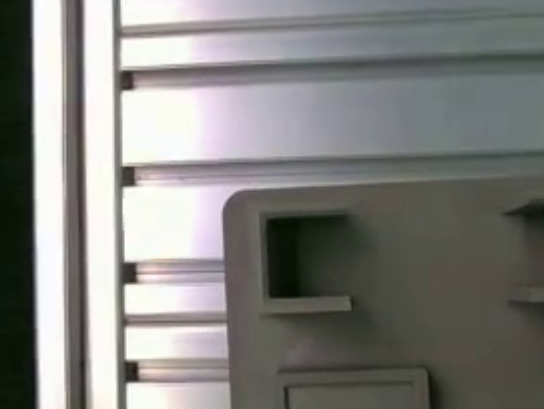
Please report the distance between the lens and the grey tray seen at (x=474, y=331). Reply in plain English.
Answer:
Its depth is about 31.0 centimeters.
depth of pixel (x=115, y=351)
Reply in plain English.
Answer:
31.9 centimeters from the camera.
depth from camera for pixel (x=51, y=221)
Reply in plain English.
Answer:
It's roughly 32.6 centimeters from the lens.
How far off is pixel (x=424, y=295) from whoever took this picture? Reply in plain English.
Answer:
Its depth is about 31.0 centimeters.
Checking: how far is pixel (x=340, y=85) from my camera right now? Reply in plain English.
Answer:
It's 32.2 centimeters away.
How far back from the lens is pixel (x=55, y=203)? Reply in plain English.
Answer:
Looks like 32.7 centimeters.
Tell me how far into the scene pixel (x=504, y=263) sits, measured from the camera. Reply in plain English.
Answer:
The depth is 31.1 centimeters.
